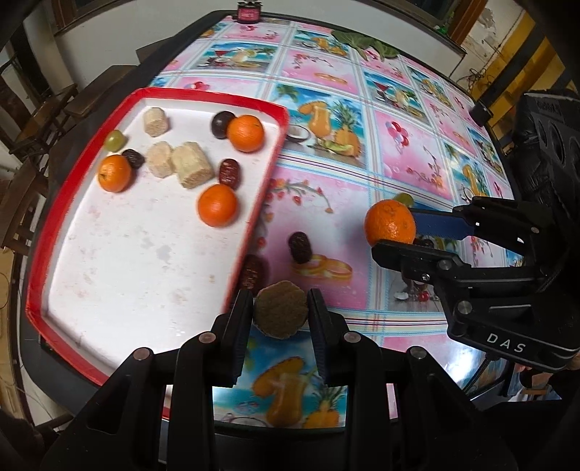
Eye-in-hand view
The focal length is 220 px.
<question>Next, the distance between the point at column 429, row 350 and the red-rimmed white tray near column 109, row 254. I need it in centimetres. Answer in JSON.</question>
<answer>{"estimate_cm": 33.1}</answer>
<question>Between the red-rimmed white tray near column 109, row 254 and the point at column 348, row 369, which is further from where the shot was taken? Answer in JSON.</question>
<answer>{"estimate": "red-rimmed white tray near column 109, row 254"}</answer>
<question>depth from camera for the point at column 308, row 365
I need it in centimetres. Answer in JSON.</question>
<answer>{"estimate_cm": 16.0}</answer>
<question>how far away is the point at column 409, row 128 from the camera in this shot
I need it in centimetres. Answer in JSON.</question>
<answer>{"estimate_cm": 27.4}</answer>
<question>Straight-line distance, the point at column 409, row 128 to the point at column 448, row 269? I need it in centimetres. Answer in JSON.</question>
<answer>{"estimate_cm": 29.1}</answer>
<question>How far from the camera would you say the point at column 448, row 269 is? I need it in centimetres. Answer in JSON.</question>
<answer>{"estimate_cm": 8.3}</answer>
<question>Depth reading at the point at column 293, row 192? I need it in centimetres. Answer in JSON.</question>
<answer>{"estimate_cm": 20.9}</answer>
